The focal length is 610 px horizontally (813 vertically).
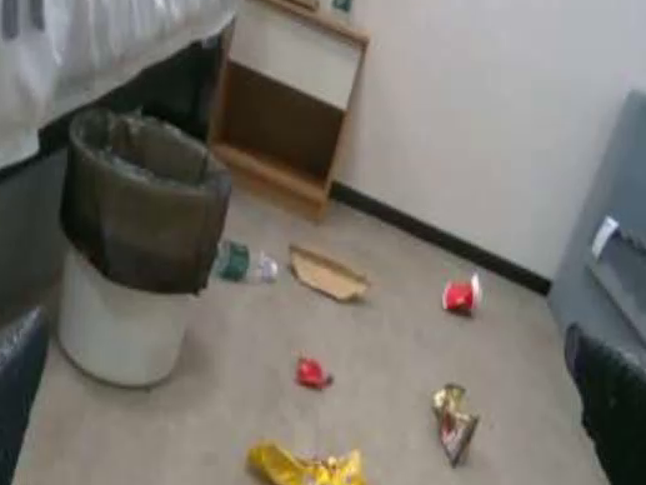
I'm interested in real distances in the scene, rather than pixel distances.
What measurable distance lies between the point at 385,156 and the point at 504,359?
28.00 inches

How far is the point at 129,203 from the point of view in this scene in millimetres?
782

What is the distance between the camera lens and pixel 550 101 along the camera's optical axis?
6.690ft

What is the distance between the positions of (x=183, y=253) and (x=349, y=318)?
0.637 meters

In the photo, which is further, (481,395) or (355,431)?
(481,395)

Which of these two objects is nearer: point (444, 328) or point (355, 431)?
point (355, 431)

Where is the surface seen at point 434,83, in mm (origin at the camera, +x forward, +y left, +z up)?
(2034, -338, 369)

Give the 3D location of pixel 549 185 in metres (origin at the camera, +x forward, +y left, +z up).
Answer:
(2.106, -0.713, 0.129)

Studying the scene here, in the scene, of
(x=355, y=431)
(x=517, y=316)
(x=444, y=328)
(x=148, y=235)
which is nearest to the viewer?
(x=148, y=235)

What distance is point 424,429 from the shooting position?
1.156 m

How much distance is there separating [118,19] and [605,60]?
157.2 centimetres

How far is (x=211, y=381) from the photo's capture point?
99.1 centimetres

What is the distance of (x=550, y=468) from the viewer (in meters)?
1.233

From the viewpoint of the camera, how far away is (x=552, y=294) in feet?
6.999

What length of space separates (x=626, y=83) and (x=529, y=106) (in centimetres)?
27.2

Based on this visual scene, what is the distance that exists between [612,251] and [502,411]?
1.957 ft

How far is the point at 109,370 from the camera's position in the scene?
85.9 centimetres

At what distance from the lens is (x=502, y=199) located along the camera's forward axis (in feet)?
6.968

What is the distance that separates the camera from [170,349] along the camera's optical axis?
0.909 meters

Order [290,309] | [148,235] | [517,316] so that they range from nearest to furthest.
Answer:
[148,235], [290,309], [517,316]

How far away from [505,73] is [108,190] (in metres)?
1.531

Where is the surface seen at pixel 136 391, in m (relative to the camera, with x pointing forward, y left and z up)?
(0.882, 0.282, -0.169)

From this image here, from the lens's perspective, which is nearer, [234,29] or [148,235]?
[148,235]
